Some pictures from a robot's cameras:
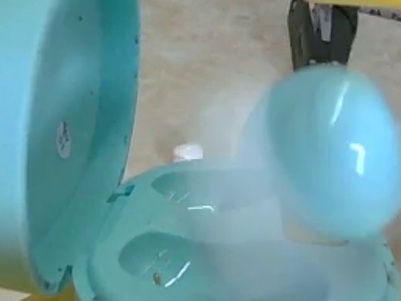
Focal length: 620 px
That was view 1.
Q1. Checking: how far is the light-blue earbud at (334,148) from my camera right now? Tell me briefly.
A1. 7.8cm, roughly.

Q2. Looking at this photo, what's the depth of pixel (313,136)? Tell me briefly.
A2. Pixel (313,136) sits about 7.9cm away.

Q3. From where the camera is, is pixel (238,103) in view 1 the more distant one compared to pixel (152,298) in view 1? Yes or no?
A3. Yes.

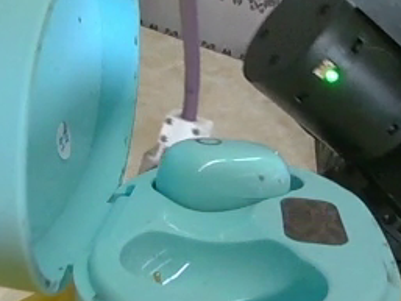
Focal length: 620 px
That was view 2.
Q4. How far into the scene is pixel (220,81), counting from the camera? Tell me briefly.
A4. Approximately 68.2cm.

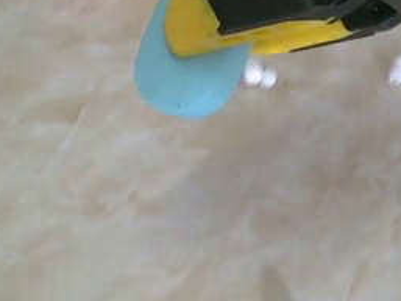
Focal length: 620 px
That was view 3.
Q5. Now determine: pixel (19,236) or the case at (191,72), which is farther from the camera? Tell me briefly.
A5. Pixel (19,236) is the farther one.

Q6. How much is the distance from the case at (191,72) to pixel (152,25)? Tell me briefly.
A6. Straight line: 3.0cm.

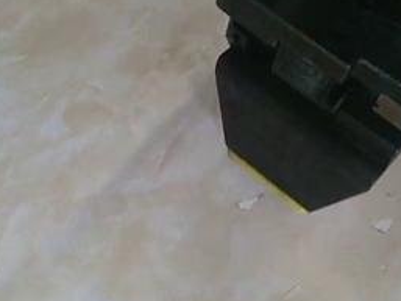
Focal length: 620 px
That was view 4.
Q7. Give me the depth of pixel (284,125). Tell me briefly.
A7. 17.8cm from the camera.

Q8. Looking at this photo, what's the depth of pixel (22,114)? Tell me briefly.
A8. I'd estimate 31.1cm.

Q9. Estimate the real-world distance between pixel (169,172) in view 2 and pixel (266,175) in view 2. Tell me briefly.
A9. The distance is about 1.4cm.

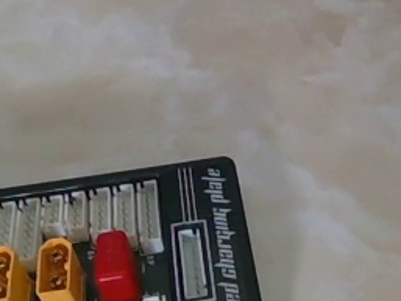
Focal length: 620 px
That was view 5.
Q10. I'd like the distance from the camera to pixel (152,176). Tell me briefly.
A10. The depth is 18.7cm.

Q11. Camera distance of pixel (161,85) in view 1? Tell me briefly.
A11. 50.4cm from the camera.

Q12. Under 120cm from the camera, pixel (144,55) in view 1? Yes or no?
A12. Yes.

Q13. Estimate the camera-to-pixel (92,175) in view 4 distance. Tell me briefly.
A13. The camera is 27.9cm from pixel (92,175) in view 4.

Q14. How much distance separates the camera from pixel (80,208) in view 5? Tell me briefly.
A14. 18.2cm, roughly.

